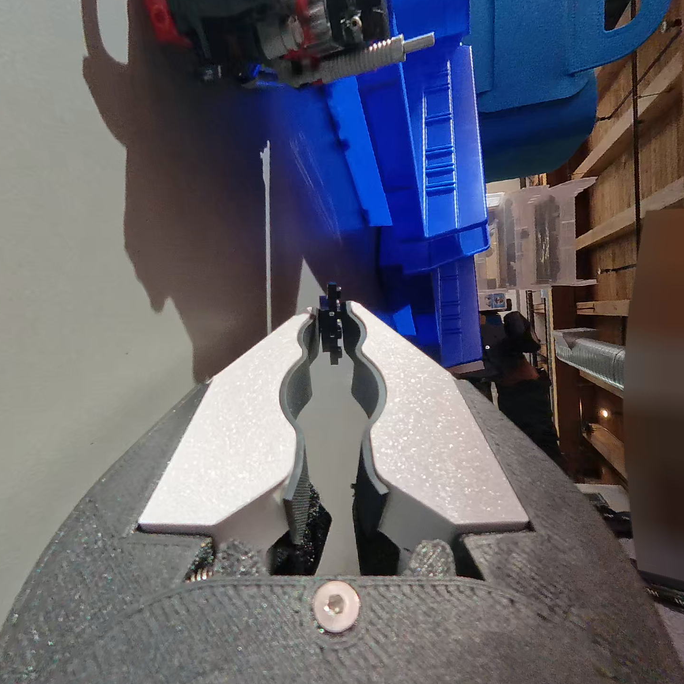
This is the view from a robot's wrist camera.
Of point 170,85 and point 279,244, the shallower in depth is point 170,85.
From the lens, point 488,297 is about 64 in away.
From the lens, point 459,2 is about 16 in away.
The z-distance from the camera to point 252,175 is 6 in.
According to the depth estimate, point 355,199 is 12 in from the camera.
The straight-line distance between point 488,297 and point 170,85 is 66 in.
